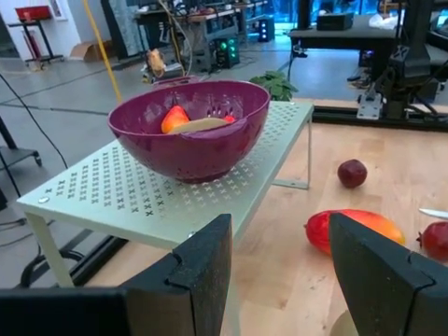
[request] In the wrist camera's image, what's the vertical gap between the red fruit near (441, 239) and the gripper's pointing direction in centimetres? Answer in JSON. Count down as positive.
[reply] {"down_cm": 14.1}
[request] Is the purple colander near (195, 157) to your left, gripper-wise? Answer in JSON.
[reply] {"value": true}
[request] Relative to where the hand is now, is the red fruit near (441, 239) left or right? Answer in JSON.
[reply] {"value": "right"}
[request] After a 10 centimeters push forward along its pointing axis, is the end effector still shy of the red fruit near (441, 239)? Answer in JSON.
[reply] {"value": true}
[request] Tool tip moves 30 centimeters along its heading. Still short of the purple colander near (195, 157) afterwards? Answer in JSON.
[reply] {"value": false}
